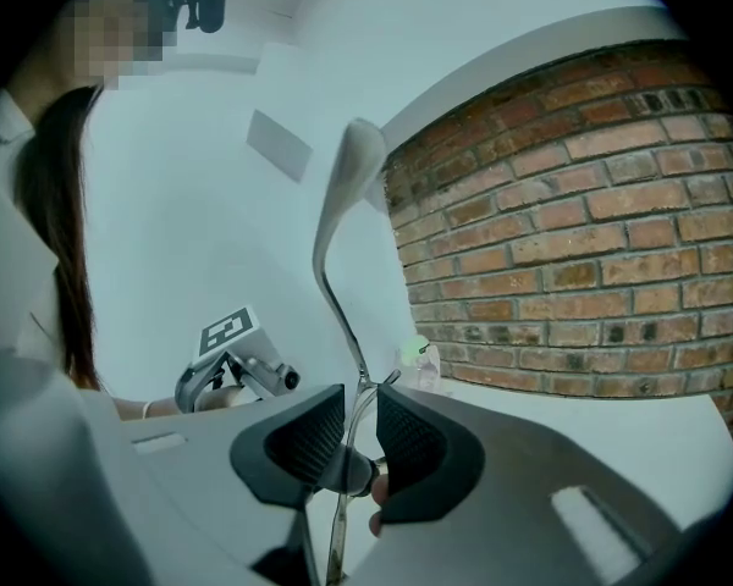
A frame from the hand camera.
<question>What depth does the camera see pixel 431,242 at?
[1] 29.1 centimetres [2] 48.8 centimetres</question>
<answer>2</answer>
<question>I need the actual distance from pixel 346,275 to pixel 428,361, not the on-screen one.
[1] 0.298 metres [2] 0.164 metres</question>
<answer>1</answer>
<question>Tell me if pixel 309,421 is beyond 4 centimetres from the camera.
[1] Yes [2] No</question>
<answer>1</answer>
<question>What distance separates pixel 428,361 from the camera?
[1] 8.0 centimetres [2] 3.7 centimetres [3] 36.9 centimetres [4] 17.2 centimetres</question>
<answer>3</answer>
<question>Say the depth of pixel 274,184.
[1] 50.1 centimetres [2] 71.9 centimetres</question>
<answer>1</answer>
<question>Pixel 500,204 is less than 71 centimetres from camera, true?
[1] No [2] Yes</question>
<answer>2</answer>
